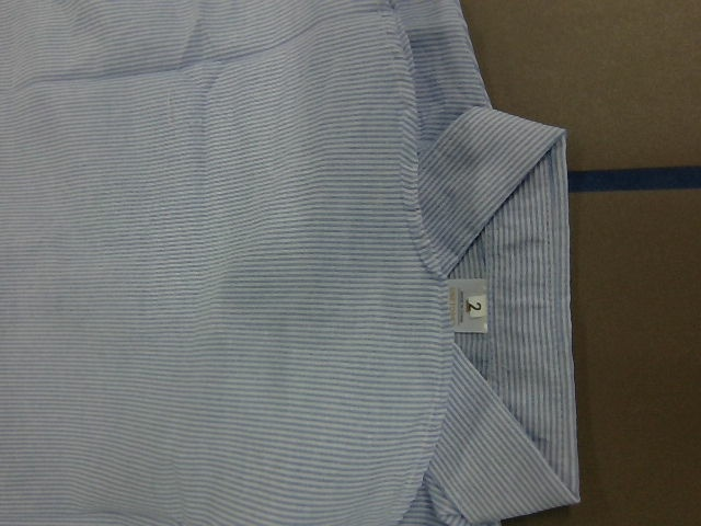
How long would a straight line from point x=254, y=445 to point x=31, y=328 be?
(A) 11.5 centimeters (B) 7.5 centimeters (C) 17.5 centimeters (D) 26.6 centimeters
(C)
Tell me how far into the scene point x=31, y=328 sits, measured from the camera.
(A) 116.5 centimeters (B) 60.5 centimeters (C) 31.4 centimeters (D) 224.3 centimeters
(C)
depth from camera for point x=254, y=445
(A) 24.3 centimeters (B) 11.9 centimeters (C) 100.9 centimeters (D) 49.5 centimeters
(A)
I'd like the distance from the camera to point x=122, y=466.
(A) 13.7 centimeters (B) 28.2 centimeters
(B)
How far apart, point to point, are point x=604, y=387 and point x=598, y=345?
1.8 centimeters
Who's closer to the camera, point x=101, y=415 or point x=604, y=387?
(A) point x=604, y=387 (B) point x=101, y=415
(A)
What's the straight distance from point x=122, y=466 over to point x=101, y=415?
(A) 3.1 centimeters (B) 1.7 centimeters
(A)
